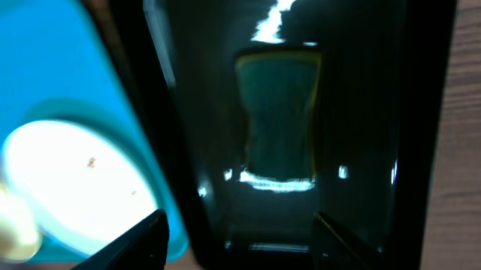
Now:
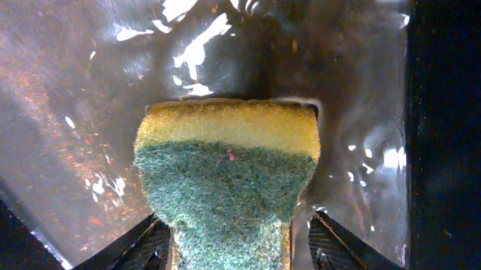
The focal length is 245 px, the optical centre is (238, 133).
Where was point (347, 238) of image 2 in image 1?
on the gripper
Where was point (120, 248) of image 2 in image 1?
on the gripper
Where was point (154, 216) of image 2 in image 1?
on the gripper
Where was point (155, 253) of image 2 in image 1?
on the gripper
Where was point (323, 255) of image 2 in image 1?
on the gripper
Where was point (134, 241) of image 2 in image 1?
on the gripper
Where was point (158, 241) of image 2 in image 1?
on the gripper
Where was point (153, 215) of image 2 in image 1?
on the gripper
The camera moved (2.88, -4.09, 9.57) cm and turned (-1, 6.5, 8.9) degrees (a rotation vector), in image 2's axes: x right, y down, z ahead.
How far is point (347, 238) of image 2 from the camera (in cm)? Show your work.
Match in image 1: it moves with the camera, so can't triangulate
Depth ≈ 6.9 cm
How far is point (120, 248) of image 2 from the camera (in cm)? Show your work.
Match in image 1: it moves with the camera, so can't triangulate
Depth ≈ 6.3 cm
